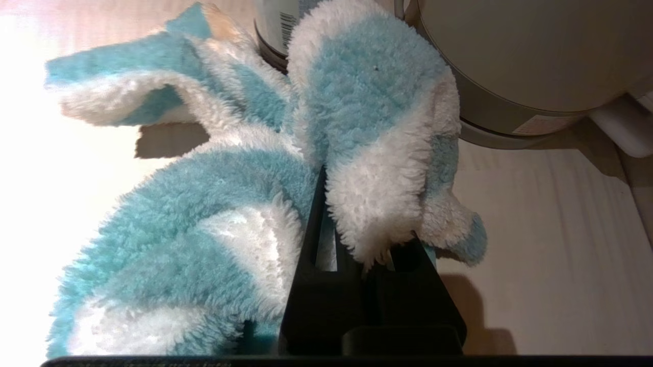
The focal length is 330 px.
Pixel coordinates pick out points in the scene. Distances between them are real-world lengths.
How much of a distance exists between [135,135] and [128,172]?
0.03m

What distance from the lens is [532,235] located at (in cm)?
20.7

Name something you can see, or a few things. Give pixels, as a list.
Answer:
- cloth (367,128)

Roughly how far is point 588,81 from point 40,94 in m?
0.32

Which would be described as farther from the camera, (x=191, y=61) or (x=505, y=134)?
(x=505, y=134)

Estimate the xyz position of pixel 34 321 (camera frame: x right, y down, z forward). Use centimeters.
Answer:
(-15.5, 7.3, 17.4)

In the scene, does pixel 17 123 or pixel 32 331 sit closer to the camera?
pixel 32 331

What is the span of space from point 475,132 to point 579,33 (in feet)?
0.27

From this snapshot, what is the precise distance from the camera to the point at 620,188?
8.59 inches

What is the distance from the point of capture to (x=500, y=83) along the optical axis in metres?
0.17

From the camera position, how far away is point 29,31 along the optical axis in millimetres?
232

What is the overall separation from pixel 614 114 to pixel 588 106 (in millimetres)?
25

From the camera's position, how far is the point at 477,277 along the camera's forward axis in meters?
0.20

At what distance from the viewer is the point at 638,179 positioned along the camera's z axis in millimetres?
213

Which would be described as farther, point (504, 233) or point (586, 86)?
point (504, 233)

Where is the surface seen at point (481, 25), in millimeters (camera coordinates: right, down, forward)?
(76, -77, 158)

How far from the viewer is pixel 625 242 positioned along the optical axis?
209 millimetres

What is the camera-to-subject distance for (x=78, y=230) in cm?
19.0
